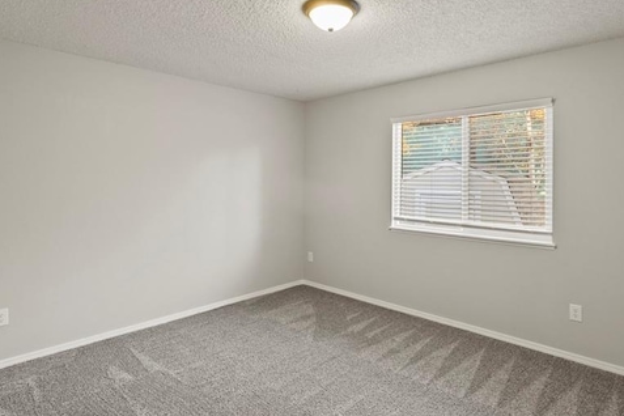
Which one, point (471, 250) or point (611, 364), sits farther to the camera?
point (471, 250)

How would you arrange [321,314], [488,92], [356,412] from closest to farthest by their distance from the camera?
[356,412] < [488,92] < [321,314]

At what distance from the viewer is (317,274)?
5052mm

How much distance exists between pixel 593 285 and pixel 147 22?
3.66m

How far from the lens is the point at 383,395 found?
98.3 inches

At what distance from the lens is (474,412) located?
7.49 ft

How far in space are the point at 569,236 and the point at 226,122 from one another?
3.42 metres

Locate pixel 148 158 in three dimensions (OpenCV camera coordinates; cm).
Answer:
(-151, -45, 373)

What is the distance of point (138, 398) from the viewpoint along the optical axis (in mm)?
2498

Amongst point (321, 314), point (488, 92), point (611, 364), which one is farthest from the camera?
point (321, 314)

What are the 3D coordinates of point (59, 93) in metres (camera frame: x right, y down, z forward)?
(-1.99, -0.90, 3.22)

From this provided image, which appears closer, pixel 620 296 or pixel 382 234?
pixel 620 296

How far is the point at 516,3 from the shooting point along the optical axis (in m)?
2.27

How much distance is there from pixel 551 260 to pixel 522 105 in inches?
50.6

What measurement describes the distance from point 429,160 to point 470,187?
52cm

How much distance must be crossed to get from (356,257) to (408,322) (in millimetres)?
1048

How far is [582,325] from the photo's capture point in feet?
9.50

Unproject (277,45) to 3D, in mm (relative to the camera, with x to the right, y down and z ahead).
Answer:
(-252, -1233, 3026)

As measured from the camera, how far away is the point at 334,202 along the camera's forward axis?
4793 millimetres

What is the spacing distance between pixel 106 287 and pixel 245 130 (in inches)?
84.3

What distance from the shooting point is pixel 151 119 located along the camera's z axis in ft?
12.3

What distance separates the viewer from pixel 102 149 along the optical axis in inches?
136
